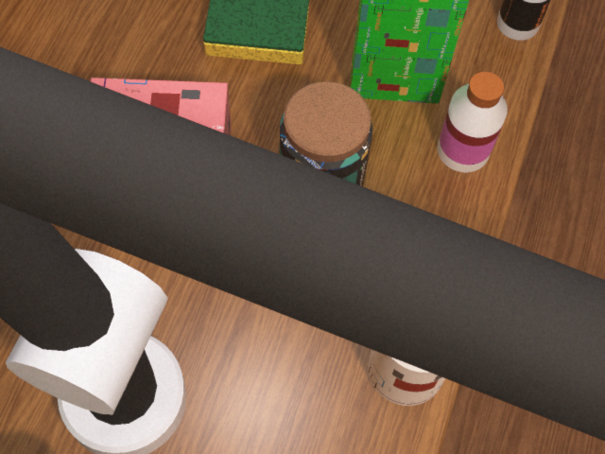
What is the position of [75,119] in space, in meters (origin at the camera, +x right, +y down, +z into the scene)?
(-0.088, -0.041, 0.358)

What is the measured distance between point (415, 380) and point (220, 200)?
0.41 m

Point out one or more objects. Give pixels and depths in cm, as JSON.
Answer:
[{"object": "bottle", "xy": [473, 123], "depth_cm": 82.6}, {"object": "jar", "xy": [328, 130], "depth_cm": 78.9}]

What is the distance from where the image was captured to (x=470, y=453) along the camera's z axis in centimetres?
169.6

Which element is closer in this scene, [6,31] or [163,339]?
[163,339]

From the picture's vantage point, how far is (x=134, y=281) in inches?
24.23

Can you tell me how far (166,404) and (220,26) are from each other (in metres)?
0.39

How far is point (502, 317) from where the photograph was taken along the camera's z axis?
1.138 feet

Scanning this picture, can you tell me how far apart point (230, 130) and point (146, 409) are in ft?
0.94

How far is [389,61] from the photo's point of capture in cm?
87.2

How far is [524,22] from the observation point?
941mm

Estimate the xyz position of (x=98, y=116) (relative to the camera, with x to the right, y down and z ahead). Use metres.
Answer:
(-0.079, -0.043, 0.359)

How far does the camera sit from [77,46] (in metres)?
0.95

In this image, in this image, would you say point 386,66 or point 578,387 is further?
point 386,66

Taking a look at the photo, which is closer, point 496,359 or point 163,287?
point 496,359

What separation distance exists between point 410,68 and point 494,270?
553 millimetres

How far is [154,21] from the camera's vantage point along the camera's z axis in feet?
3.17

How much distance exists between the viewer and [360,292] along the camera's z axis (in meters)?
0.35
